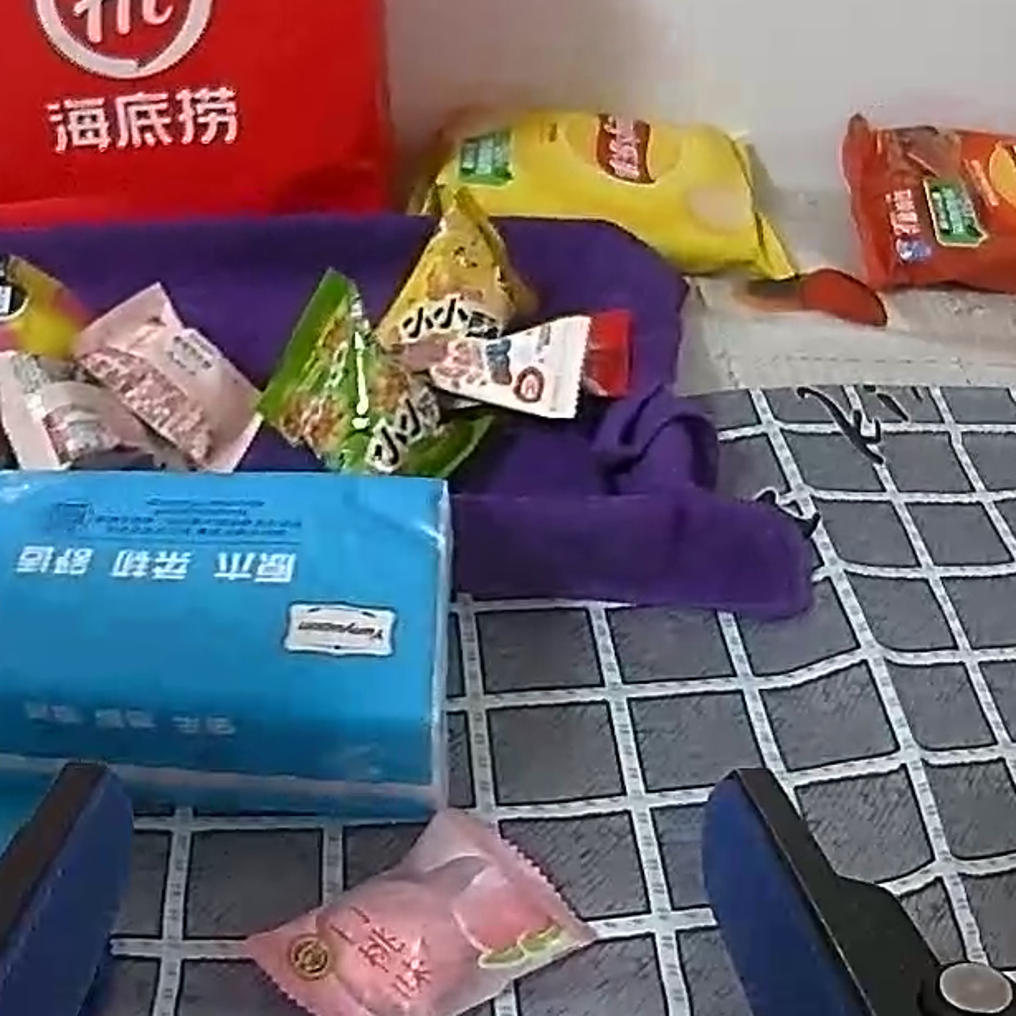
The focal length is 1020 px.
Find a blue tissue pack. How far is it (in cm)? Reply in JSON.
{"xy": [237, 643], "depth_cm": 24.8}
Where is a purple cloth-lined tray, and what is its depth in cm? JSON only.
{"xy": [595, 508], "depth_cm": 31.0}
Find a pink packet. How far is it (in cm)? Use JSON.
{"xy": [440, 934], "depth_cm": 23.0}
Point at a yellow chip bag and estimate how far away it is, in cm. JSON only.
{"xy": [678, 187], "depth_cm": 48.6}
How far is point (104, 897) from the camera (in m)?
0.099
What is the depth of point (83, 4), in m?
0.401
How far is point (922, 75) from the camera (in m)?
0.512
